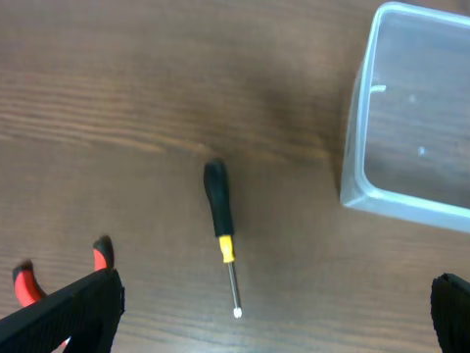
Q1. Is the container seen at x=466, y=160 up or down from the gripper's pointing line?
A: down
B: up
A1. A: down

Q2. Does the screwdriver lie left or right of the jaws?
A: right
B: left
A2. B: left

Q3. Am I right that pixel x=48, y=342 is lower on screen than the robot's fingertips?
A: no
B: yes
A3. B: yes

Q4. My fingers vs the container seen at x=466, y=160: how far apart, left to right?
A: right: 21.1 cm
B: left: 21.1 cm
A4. A: right: 21.1 cm

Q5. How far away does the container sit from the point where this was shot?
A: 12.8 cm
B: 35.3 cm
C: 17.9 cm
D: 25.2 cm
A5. B: 35.3 cm

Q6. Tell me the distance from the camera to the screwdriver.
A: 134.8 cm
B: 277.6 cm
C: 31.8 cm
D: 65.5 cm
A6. C: 31.8 cm

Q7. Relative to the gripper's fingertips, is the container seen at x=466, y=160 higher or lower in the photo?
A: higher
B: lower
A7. A: higher

